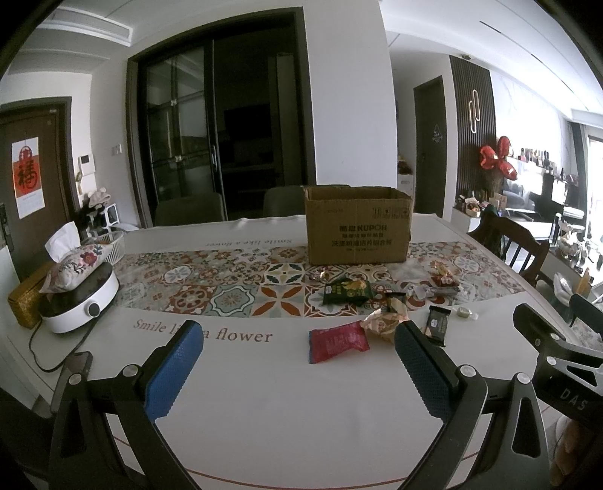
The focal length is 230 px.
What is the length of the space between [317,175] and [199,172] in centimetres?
94.6

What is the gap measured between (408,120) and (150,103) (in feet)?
12.086

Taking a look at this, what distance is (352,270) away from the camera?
49.0 centimetres

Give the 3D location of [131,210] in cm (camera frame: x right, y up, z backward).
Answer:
(-150.7, 40.9, -166.7)

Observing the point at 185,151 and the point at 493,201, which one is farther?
the point at 493,201

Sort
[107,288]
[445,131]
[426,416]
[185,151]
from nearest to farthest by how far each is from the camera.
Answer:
[426,416] → [107,288] → [185,151] → [445,131]

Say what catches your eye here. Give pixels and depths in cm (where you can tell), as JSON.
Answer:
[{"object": "phone", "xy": [74, 371]}, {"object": "open cardboard box", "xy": [357, 226], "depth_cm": 46.5}, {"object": "red packet", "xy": [337, 340], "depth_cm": 28.5}, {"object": "floral tissue pouch", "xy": [74, 260]}, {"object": "white cooker", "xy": [79, 301]}]

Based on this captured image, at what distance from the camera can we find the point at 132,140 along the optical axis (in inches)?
55.21

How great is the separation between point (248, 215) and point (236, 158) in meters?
0.472

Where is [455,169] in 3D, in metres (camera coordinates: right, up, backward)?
(1.842, 1.025, -2.129)

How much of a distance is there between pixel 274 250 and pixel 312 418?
45.2 centimetres

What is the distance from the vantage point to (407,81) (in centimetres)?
265.1

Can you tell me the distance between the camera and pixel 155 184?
1681 millimetres

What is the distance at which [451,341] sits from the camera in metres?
0.275

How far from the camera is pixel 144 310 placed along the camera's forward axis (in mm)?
388

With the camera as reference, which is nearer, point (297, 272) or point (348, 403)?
point (348, 403)

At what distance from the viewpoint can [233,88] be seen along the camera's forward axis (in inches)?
54.87

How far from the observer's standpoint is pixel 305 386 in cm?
24.7
